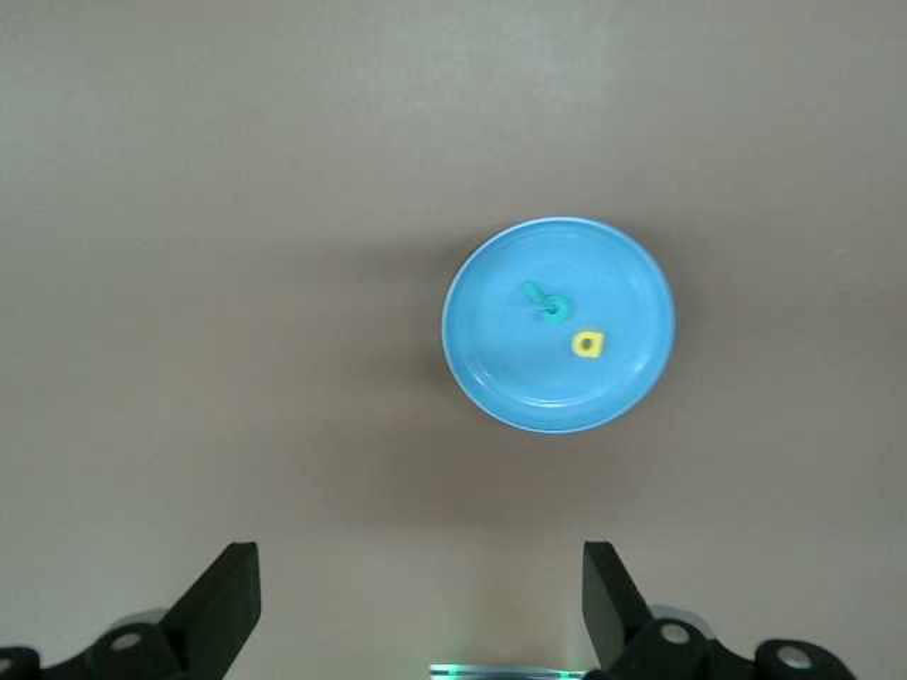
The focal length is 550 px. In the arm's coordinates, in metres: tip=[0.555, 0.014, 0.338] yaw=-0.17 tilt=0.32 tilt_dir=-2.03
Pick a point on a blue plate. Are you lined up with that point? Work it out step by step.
Blue plate: pixel (559, 319)
Spot straight below the gripper: (480, 271)
Offset right in the image ≈ 0.070 m
Offset up in the image ≈ -0.045 m
Image right, in the arm's axes = (cos(yaw), sin(yaw)) = (cos(-0.17), sin(-0.17)) = (0.986, -0.169)
Image up, in the arm's axes = (-sin(yaw), cos(yaw)) = (0.169, 0.986)
Move = offset right × image right + offset up × image up = 0.070 × (0.986, -0.169) + (-0.045) × (0.169, 0.986) = (0.061, -0.056) m
New position = tip + move = (0.555, 0.014) + (0.061, -0.056) = (0.616, -0.042) m
Length of the move = √(0.061² + (-0.056)²) = 0.083 m
Lined up (within 0.02 m)? 0.083 ≥ 0.02, so no
